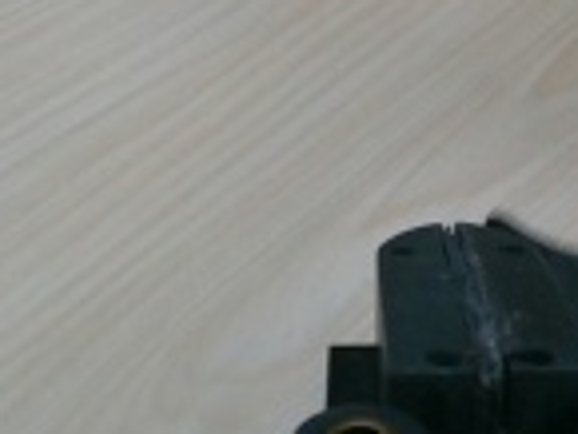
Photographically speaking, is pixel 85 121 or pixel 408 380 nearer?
pixel 408 380

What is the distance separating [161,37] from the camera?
326 mm

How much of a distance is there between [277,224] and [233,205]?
1.6 centimetres

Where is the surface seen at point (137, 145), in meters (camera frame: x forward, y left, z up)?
(0.289, 0.048, 0.023)

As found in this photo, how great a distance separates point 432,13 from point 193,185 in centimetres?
12.1

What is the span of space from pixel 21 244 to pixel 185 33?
10.6 cm

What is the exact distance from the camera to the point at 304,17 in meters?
0.330

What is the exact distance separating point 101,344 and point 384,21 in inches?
6.45

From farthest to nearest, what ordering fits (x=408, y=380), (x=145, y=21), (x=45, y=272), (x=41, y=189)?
(x=145, y=21), (x=41, y=189), (x=45, y=272), (x=408, y=380)

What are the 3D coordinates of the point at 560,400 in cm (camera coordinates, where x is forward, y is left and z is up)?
(7.9, -2.6, -1.7)

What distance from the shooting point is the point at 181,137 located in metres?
0.291

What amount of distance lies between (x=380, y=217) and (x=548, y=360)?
18.3 cm

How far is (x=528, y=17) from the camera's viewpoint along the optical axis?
12.81 inches

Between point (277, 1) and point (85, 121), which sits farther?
point (277, 1)

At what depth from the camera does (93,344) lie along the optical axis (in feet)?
0.789

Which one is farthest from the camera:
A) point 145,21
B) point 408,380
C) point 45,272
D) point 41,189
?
point 145,21

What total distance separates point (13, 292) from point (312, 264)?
85 millimetres

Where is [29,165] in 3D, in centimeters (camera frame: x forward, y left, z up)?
(28.6, 8.1, 1.6)

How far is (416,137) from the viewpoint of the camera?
28.6 cm

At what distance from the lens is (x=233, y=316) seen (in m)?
0.243

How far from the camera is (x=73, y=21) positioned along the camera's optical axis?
1.097 ft

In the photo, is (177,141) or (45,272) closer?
(45,272)

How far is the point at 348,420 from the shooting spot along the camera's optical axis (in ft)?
0.250
